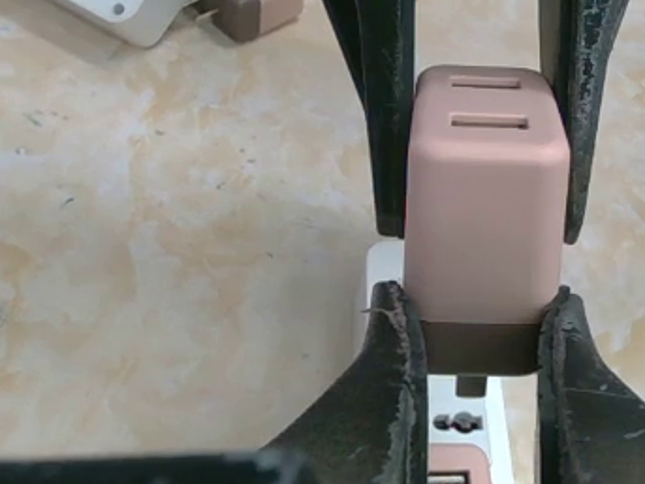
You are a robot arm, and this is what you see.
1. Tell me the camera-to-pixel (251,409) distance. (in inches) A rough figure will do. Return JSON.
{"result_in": 12}
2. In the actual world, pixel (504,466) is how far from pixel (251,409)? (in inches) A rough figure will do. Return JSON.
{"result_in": 4}
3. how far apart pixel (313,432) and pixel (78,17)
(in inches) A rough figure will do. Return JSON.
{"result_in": 15}
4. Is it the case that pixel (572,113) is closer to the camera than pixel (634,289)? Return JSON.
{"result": true}
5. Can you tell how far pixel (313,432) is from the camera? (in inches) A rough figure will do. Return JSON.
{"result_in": 3}
